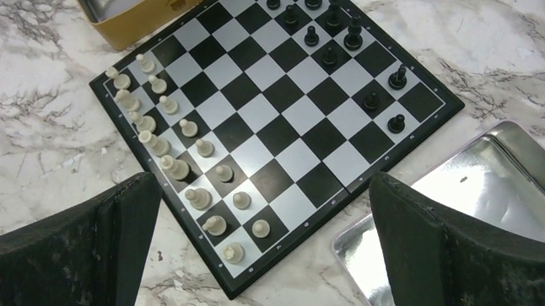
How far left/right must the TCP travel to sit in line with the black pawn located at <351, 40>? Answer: Looks like 8.4 cm right.
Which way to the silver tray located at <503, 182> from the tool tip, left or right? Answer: It's right for the silver tray located at <503, 182>.
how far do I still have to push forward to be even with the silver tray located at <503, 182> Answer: Something like 9.8 cm.
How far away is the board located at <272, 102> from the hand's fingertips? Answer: Roughly 22.9 cm.
